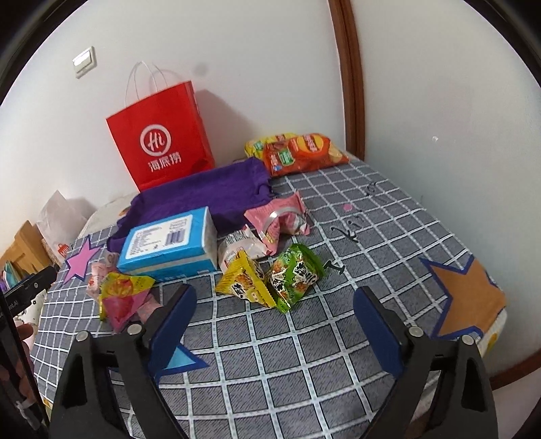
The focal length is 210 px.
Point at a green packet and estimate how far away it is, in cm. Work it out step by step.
Position in the image: (297, 268)
Opposite edges: (275, 260), (305, 291)
Size in the image = √((305 − 275)² + (291 − 260)²) = 43 px
Actual size ≈ 4.9 cm
Distance from the camera = focal length × actual size ÷ size in the image = 210 × 4.9 ÷ 43 = 23.9 cm
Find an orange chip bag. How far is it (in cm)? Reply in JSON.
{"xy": [305, 153], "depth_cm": 45.9}
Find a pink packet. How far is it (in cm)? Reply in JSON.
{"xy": [284, 215], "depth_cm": 28.4}
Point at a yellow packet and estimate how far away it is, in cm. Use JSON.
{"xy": [241, 281], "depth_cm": 21.5}
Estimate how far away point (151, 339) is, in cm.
6.1
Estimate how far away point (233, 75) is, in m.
0.469
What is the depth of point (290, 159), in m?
0.456
